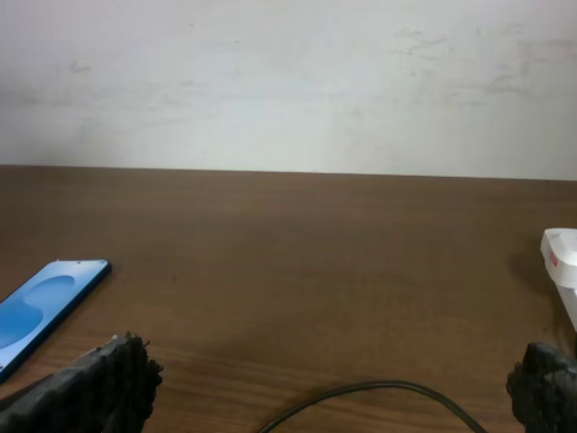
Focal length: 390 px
Relative to my gripper, is the phone on the left or the right?
Left

Determine the axial distance between the fingertips and the phone. In centimeters, please. A rough figure will do. Say it as you would aloud.
Nineteen centimetres

